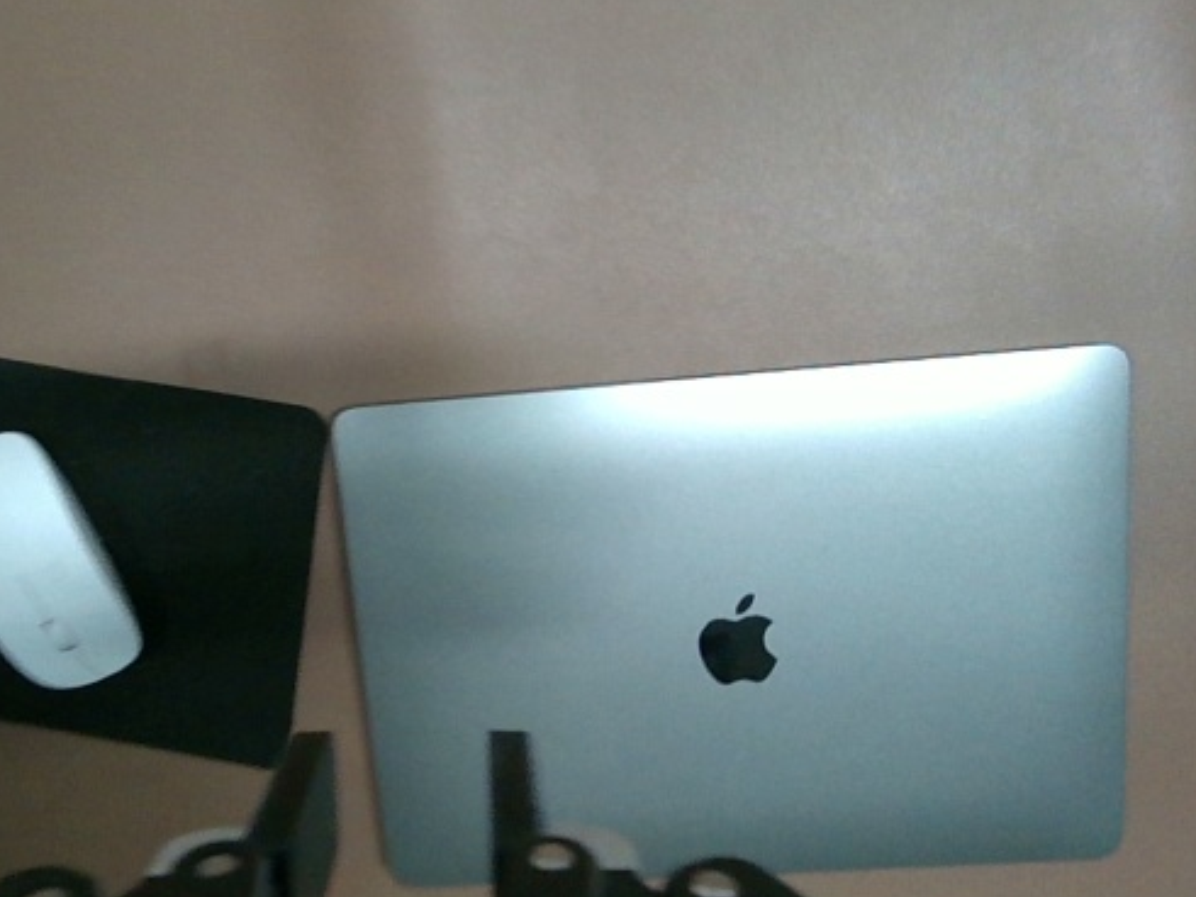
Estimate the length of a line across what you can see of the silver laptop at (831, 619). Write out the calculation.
Actual size: about 30.5 cm
Edge pixels: (362, 653), (1127, 598)
Apparent size = sqrt((1127 - 362)^2 + (653 - 598)^2) = 767 px
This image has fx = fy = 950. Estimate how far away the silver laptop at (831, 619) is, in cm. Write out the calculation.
Depth = focal length * actual size / apparent size = 950 * 30.5 / 767 = 37.8 cm
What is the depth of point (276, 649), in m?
0.40
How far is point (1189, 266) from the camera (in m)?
0.35
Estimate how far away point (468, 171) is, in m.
0.36
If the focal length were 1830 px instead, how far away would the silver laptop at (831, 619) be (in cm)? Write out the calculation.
Depth = focal length * actual size / apparent size = 1830 * 30.5 / 767 = 72.8 cm
